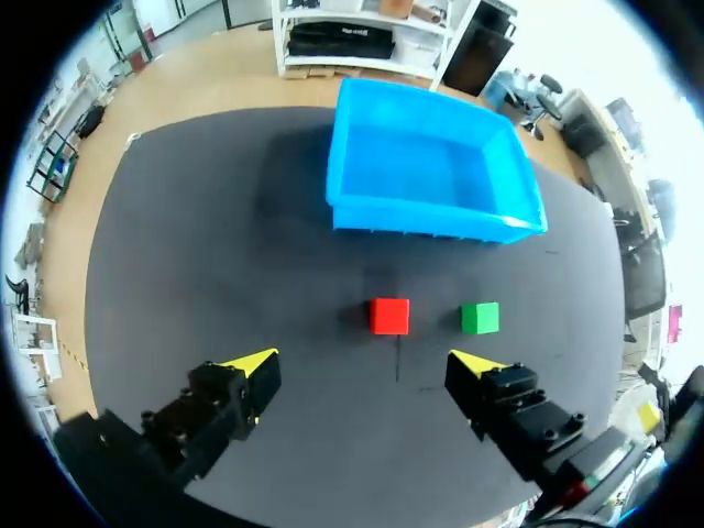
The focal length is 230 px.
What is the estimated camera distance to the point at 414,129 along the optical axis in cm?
25.9

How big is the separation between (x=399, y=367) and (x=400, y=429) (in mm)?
72

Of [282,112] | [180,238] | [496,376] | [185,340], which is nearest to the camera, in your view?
[496,376]

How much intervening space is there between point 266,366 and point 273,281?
0.129 m

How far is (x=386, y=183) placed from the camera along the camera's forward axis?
0.805 feet

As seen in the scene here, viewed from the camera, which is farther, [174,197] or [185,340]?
[174,197]

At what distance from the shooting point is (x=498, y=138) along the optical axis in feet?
0.793

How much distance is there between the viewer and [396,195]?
0.801 ft

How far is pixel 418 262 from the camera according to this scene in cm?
23.5

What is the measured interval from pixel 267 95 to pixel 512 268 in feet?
5.385

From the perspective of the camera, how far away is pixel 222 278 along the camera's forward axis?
20.5cm

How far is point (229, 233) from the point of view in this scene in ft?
0.709

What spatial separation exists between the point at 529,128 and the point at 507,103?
43.8 centimetres

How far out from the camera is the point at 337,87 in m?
1.173

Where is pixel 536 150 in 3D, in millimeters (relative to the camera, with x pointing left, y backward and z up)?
(-1482, -1360, 1014)

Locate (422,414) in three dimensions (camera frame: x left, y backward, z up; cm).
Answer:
(-6.4, -20.4, -15.3)

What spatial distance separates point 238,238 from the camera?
0.711 ft

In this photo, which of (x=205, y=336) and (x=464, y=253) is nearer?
(x=205, y=336)

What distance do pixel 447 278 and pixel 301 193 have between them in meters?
0.181

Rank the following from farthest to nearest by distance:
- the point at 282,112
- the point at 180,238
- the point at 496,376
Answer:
the point at 282,112 > the point at 180,238 > the point at 496,376

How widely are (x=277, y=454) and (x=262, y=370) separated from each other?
18.0 cm

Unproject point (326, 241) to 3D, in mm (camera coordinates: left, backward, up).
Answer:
(36, -228, 28)
